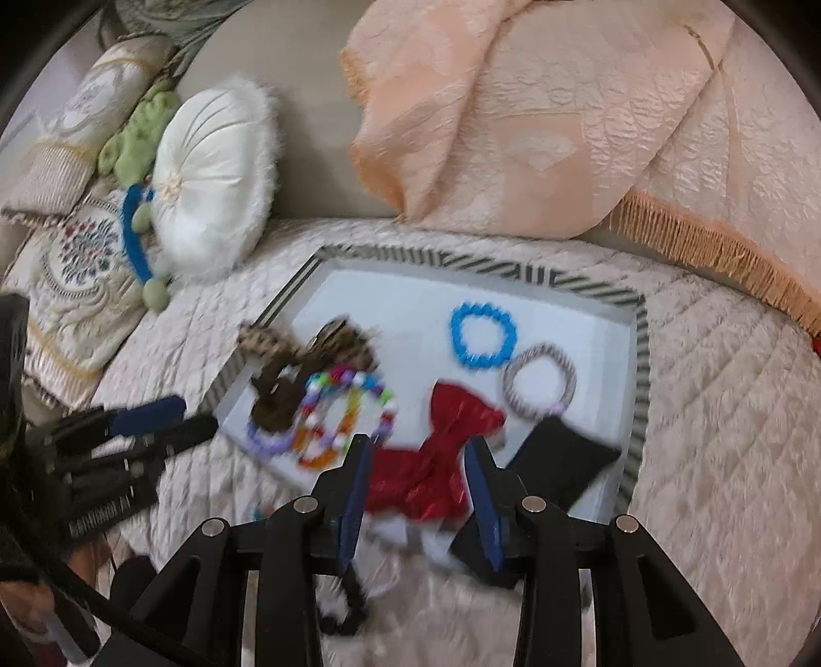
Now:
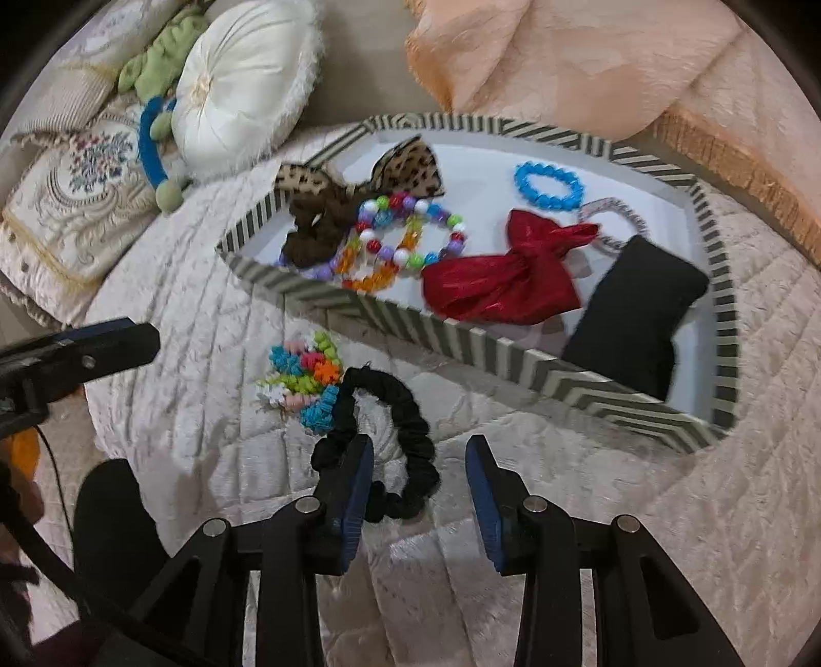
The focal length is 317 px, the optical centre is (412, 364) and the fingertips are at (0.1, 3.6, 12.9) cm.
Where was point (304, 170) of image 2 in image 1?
[261, 331]
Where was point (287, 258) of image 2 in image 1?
[255, 423]
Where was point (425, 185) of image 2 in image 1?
[360, 359]
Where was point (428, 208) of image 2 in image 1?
[364, 383]
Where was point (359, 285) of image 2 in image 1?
[310, 463]
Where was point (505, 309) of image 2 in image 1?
[419, 504]
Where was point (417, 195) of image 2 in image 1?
[355, 367]
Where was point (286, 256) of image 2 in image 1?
[254, 421]
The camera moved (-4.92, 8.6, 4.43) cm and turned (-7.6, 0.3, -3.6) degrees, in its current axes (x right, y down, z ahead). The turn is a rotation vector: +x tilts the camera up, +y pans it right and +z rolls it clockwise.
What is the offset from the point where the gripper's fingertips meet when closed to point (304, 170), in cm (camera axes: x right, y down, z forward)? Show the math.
Match in image 1: (261, 331)
Lens distortion: too large to triangulate
Estimated depth ≈ 21.4 cm
Right of the camera ≈ -8.9 cm
Down from the camera ≈ -15.9 cm
Offset = (right, down, depth) − fingertips = (-8.9, -15.9, 21.4) − (0.1, 3.6, 12.9) = (-9.0, -19.5, 8.5) cm
Would closing now pinch that exact spot? no
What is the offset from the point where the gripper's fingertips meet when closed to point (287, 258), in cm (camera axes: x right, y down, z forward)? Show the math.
Match in image 1: (255, 423)
Lens distortion: too large to triangulate
Estimated depth ≈ 20.6 cm
Right of the camera ≈ -9.0 cm
Down from the camera ≈ -7.6 cm
Offset = (right, down, depth) − fingertips = (-9.0, -7.6, 20.6) − (0.1, 3.6, 12.9) = (-9.1, -11.2, 7.7) cm
Would closing now pinch that exact spot? no
